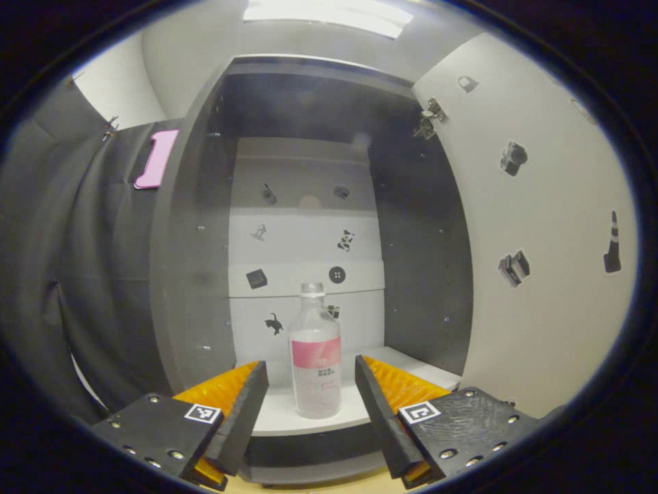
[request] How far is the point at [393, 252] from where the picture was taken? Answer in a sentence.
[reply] The camera sees the point at [393, 252] at a depth of 0.528 m.
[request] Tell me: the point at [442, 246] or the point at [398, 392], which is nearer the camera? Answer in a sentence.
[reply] Comparing how far the point at [442, 246] and the point at [398, 392] are from the camera, the nearer is the point at [398, 392].
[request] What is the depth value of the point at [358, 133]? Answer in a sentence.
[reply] In camera coordinates, the point at [358, 133] has a depth of 0.558 m.
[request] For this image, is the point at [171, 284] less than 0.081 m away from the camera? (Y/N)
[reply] N
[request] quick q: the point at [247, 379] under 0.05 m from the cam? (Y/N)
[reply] N
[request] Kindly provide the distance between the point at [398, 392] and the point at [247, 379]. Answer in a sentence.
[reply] Measured in 3D, the distance from the point at [398, 392] to the point at [247, 379] is 0.095 m.
